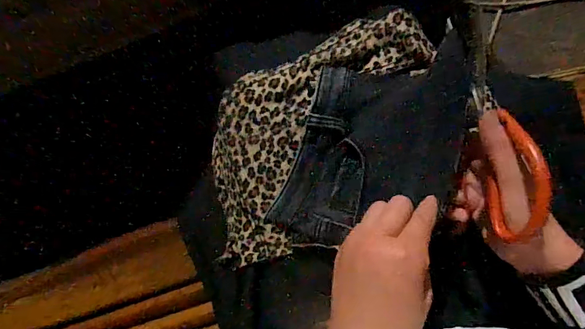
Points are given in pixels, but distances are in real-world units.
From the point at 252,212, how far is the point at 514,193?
256mm

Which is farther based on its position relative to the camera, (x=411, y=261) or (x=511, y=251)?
(x=511, y=251)

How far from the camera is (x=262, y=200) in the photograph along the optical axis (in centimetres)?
42.4

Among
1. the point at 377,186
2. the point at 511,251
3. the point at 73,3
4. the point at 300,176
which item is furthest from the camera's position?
the point at 73,3

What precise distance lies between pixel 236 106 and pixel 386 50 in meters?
0.175

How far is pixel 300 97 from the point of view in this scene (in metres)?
0.431

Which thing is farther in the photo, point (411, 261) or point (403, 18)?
point (403, 18)

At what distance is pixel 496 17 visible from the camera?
2.527 feet

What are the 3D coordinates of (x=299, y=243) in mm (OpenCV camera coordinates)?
(8, 85, 411)

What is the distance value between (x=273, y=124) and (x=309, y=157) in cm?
5.5

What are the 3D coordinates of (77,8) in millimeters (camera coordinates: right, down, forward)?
(-272, -197, 483)

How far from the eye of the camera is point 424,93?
38.5cm

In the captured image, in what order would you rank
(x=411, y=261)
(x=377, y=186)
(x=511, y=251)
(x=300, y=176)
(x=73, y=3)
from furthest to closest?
(x=73, y=3), (x=300, y=176), (x=377, y=186), (x=511, y=251), (x=411, y=261)

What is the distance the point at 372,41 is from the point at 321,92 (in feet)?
0.251

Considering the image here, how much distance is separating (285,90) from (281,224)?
0.149 meters

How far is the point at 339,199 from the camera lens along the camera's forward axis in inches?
15.62

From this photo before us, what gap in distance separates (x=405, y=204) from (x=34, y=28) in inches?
18.18

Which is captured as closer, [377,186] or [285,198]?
[377,186]

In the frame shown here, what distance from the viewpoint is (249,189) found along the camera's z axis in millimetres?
427

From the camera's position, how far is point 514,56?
0.768m

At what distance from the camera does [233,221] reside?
45.4 centimetres

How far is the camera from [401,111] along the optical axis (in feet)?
1.274

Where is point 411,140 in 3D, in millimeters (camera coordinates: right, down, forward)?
(118, -23, 377)
